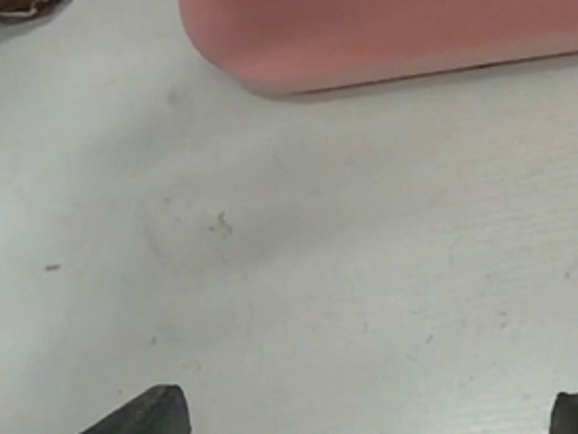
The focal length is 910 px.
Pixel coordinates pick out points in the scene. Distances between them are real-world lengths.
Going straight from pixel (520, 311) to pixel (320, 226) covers 12.2 cm.
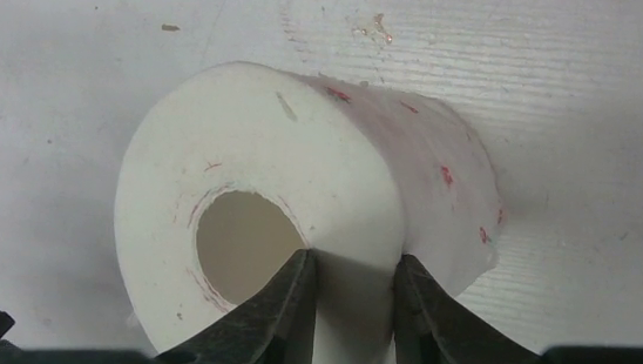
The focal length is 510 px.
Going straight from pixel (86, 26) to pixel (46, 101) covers 6.0 cm.
